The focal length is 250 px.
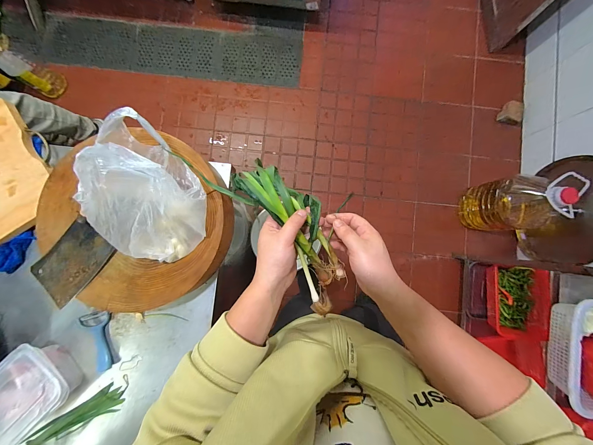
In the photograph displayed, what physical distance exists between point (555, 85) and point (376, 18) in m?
1.046

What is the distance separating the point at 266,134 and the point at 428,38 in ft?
3.863

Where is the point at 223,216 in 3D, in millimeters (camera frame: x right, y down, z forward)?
(-158, -13, 541)

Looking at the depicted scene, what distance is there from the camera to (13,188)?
0.597 metres

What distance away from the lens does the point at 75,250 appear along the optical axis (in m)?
0.526

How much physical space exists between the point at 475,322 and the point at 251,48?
6.578 feet

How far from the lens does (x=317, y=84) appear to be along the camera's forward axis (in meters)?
1.518

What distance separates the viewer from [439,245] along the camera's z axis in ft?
4.849

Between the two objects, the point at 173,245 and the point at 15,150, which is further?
the point at 15,150

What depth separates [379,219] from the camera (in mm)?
1469

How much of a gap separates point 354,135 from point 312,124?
25.5 centimetres

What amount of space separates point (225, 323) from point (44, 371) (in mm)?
521

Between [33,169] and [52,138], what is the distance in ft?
3.296

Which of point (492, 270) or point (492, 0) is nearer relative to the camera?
point (492, 270)

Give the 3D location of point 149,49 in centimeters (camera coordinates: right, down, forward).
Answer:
(-91.7, -107.7, 157.1)

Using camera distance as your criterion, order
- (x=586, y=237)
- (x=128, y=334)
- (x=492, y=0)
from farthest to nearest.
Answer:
(x=492, y=0)
(x=586, y=237)
(x=128, y=334)

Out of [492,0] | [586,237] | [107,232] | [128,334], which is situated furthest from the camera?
[492,0]

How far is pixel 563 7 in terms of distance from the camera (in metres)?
1.295

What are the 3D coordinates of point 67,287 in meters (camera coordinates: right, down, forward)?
(-0.480, 0.136, 0.527)

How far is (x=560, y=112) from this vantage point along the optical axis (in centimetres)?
128.8

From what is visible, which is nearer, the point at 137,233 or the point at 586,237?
the point at 137,233

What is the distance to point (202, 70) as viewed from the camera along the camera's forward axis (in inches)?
61.32

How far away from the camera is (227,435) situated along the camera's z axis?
0.773 ft
